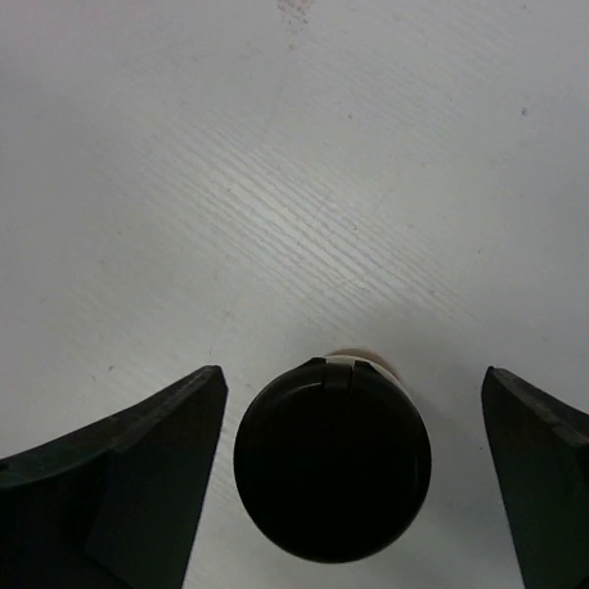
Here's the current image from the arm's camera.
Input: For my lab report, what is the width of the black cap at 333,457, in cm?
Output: Something like 4.1 cm.
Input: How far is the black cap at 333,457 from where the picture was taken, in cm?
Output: Roughly 10.5 cm.
